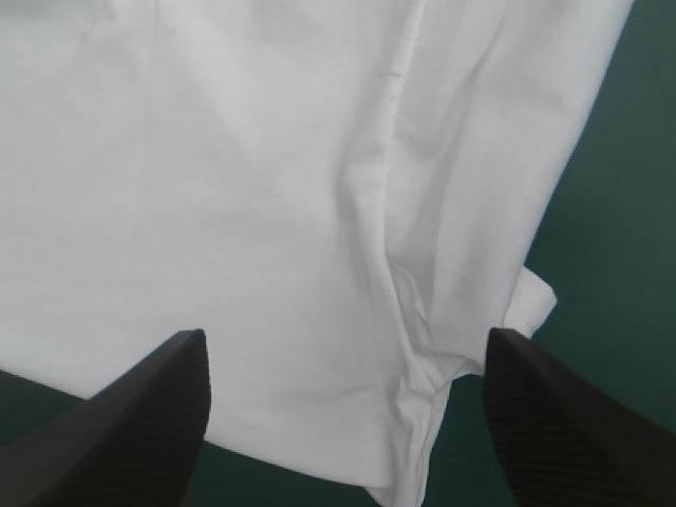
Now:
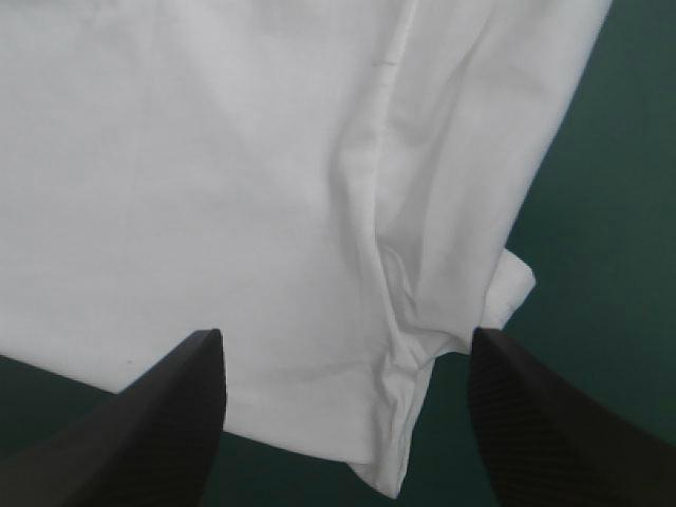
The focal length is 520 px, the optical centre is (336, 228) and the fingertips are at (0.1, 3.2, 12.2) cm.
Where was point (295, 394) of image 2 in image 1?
[307, 415]
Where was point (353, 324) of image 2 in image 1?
[365, 345]
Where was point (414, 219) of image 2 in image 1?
[426, 237]
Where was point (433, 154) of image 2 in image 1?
[444, 169]
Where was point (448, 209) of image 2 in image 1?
[462, 228]
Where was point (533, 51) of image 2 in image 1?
[548, 60]
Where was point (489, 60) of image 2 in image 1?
[501, 71]
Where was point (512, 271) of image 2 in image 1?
[532, 291]
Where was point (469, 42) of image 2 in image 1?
[479, 52]
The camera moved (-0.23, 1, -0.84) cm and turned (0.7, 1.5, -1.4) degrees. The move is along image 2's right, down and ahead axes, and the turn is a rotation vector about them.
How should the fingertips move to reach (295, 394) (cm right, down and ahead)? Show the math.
In image 1: (307, 415)
Lens distortion: small
Corrected for the turn = (307, 415) rotated by (-0.7, -1.5, 1.4) degrees = (288, 422)
Disparity in y = 422 - 394 = 28 px
Pixels from centre = 422 - 228 = 194 px
Depth = (focal length · move down - pixels from centre · move ahead) / disparity = (520 · 1 - 194 · (-0.84)) / 28 = (520 - (-162.96)) / 28 = 682.96 / 28 = 24.4 cm
Right of the camera = (x - centre x) · depth / focal length = (295 - 336) · 24.4 / 520 = -1.9 cm
Down from the camera = (y - centre y) · depth / focal length = (394 - 228) · 24.4 / 520 = 7.8 cm
From the fingertips = (right, down, depth) - fingertips = (-1.9, 7.8, 24.4) - (0.1, 3.2, 12.2) = (-2.0, 4.6, 12.2) cm
If I closed now, would that point be between the fingertips? no
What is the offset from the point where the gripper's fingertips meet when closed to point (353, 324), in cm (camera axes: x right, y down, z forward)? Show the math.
In image 1: (365, 345)
Lens distortion: small
Corrected for the turn = (365, 345) rotated by (-0.7, -1.5, 1.4) degrees = (348, 352)
Disparity in y = 352 - 324 = 28 px
Pixels from centre = 352 - 228 = 124 px
Depth = (focal length · move down - pixels from centre · move ahead) / disparity = (520 · 1 - 124 · (-0.84)) / 28 = (520 - (-104.16)) / 28 = 624.16 / 28 = 22.3 cm
Right of the camera = (x - centre x) · depth / focal length = (353 - 336) · 22.3 / 520 = 0.7 cm
Down from the camera = (y - centre y) · depth / focal length = (324 - 228) · 22.3 / 520 = 4.1 cm
From the fingertips = (right, down, depth) - fingertips = (0.7, 4.1, 22.3) - (0.1, 3.2, 12.2) = (0.6, 0.9, 10.1) cm
If I closed now, would that point be between the fingertips? no
